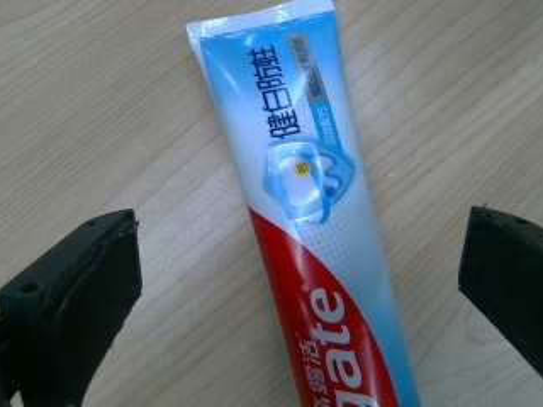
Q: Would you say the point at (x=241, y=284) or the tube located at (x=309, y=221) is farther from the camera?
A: It would be the point at (x=241, y=284).
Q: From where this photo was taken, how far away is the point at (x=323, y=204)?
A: Maybe 4.7 inches.
